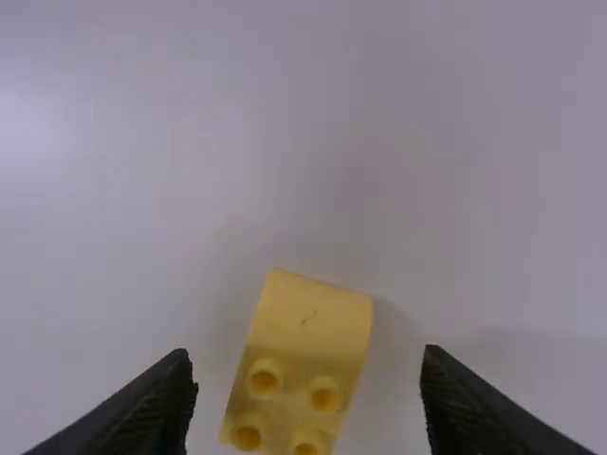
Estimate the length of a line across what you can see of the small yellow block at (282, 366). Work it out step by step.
Actual span ≈ 2.9 cm
Endpoints: (242, 354), (354, 388)
Span in the image = √((354 − 242)² + (388 − 354)²) = 117 px
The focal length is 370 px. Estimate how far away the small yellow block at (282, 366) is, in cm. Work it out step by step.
Depth = focal length × actual span / span in the image = 370 × 2.9 / 117 = 9.2 cm
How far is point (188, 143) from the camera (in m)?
0.108
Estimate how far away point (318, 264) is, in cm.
11.2
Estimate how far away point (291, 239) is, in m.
0.111
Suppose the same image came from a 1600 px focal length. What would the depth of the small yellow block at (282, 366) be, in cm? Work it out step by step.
Depth = focal length × actual span / span in the image = 1600 × 2.9 / 117 = 39.7 cm
